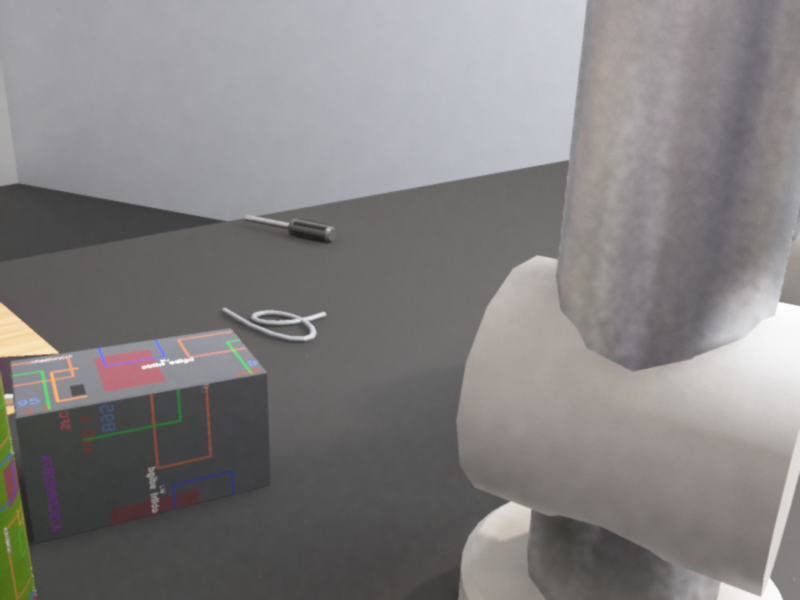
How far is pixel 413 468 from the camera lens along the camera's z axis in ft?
1.487

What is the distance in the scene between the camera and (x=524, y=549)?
13.01 inches

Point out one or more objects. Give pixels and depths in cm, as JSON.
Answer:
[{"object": "screwdriver", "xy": [301, 228], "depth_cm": 92.6}]

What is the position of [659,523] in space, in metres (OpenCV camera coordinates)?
(0.086, 0.074, 0.250)

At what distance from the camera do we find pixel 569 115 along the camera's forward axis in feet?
8.631

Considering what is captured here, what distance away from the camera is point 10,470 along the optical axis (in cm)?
30.2

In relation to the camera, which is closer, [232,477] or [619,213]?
[619,213]

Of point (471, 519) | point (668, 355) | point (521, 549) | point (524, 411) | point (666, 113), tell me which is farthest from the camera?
point (471, 519)

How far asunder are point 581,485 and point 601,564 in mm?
38

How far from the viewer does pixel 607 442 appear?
0.251 meters

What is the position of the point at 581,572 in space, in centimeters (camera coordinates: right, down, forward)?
(6.8, 10.2, 28.4)

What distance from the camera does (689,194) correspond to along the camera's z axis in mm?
230

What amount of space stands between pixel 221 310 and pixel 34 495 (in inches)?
13.27

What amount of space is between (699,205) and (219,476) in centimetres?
29.2

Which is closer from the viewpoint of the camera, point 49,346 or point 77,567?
point 77,567

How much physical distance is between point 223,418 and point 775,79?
30.2 centimetres

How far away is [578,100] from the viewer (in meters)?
0.261

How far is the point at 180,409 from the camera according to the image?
39.0cm
